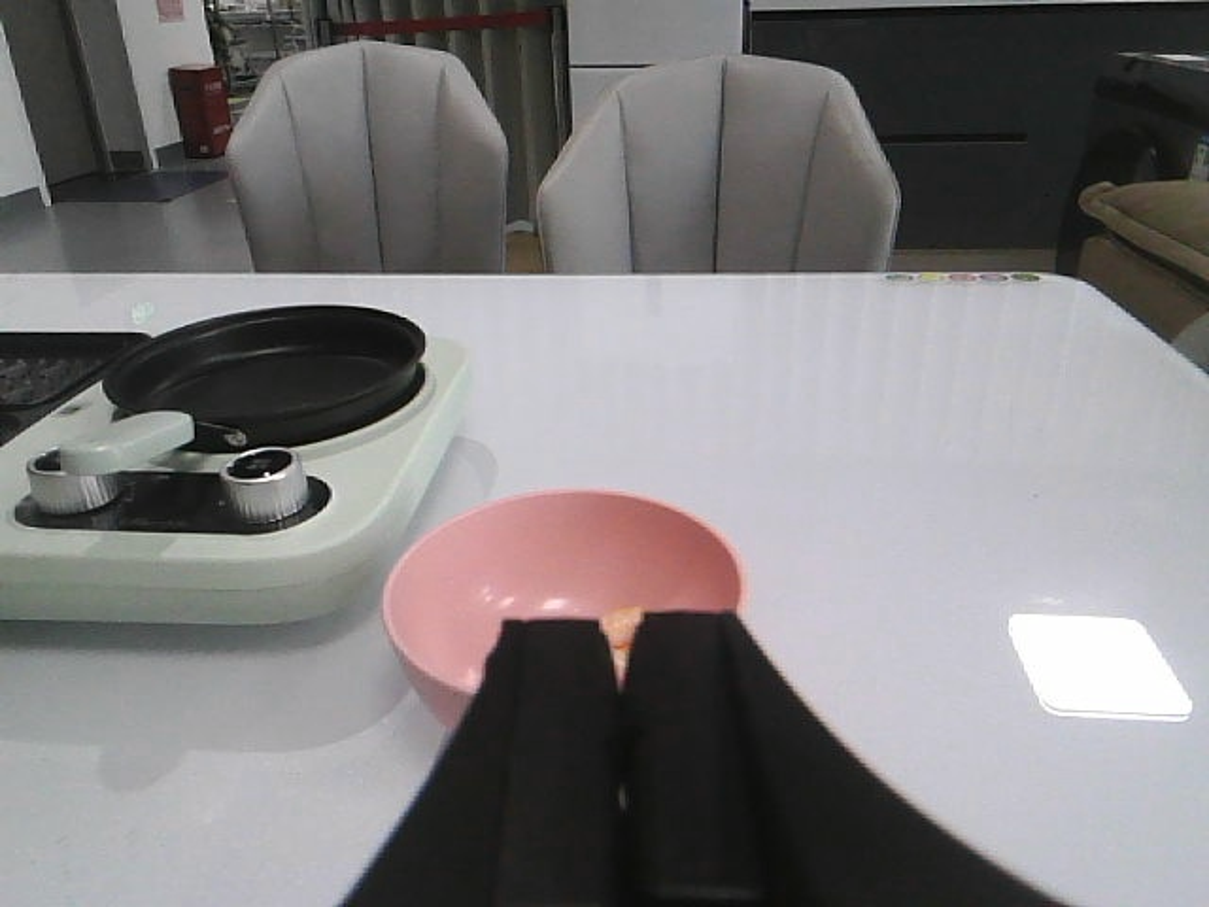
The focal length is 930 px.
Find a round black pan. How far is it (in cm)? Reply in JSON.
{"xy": [299, 373], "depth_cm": 53.9}
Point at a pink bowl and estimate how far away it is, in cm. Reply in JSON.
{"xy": [548, 552], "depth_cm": 39.2}
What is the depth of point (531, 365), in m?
0.693
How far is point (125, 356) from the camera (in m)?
0.506
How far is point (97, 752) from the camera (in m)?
0.352
